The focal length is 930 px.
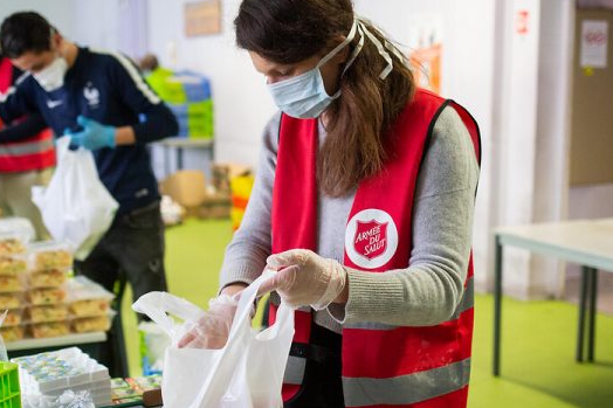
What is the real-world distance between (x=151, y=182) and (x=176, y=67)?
27.4ft

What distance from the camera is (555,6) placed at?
6.02 m

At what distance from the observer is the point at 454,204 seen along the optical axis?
1581 millimetres

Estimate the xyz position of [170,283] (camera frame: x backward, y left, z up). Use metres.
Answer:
(-6.85, 1.00, -0.59)

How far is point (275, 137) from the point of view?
6.11 feet

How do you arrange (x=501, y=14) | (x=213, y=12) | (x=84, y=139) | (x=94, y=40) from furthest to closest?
(x=94, y=40) > (x=213, y=12) > (x=501, y=14) > (x=84, y=139)

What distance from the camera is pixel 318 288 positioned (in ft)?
4.72

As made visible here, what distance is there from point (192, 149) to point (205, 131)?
90cm

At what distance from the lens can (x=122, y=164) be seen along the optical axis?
3.76 metres

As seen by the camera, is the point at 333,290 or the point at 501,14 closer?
the point at 333,290

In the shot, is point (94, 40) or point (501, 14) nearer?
point (501, 14)

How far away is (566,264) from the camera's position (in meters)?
6.57

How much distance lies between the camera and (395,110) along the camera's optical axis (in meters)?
1.64

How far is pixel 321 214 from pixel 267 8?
0.40 metres

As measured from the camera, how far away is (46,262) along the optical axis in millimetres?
2998

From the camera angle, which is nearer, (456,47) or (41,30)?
(41,30)

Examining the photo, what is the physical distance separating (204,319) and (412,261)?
0.36 meters

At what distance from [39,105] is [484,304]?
10.9ft

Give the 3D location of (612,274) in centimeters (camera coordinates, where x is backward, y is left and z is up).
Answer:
(-700, -228, -53)

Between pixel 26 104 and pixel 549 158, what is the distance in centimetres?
351

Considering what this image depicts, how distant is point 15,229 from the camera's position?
3487 mm

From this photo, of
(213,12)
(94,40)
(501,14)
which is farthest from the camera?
(94,40)

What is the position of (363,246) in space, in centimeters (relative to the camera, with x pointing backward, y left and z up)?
(-164, -10, -7)
